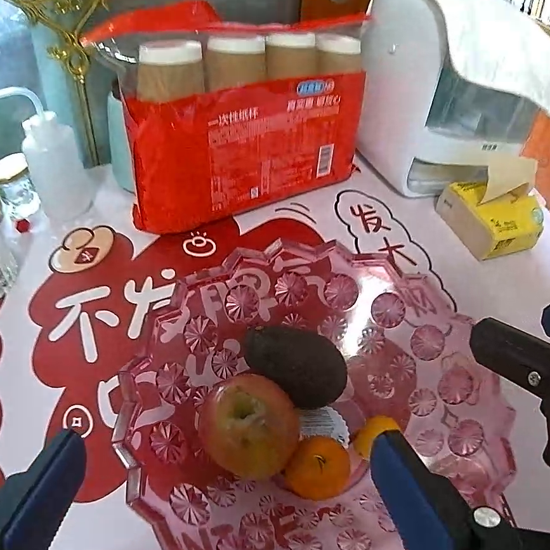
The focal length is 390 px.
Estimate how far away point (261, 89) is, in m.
0.31
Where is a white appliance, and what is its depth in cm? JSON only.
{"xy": [455, 90], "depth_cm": 31.6}
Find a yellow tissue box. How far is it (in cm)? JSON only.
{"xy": [493, 217], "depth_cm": 37.2}
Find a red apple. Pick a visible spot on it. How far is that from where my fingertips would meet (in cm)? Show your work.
Where the fingertips would meet: at (222, 431), depth ≈ 13.1 cm
Red apple: at (248, 432), depth ≈ 22.1 cm
Ahead = object depth - fingertip depth = 22.1 - 13.1 = 9.0 cm
Right of the fingertips ≈ 1.5 cm
Down from the fingertips ≈ 2.5 cm
Distance = √(ahead² + right² + down²) = √(9.0² + 1.5² + 2.5²) = 9.5 cm
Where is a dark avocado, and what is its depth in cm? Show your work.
Location: (296, 366)
Edge pixels: (256, 328), (340, 395)
Apparent size = √((340 - 256)² + (395 - 328)²) = 107 px
True size ≈ 7.9 cm
Distance = focal length × true size / apparent size = 390 × 7.9 / 107 = 28.8 cm
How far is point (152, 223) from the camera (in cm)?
38.7
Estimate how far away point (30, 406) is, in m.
0.29
